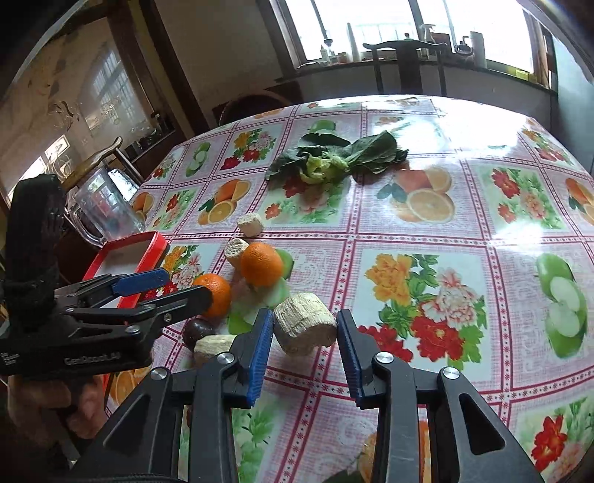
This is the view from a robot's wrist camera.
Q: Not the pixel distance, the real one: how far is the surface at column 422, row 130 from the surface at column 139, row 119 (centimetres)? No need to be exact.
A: 177 centimetres
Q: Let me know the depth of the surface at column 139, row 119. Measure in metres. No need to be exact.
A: 1.10 metres
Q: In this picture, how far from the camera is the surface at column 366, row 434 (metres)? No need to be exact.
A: 0.09 metres
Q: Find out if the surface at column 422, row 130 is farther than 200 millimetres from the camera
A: Yes
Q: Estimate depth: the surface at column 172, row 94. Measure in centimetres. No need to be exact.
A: 117 centimetres
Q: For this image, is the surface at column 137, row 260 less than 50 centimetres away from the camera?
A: Yes
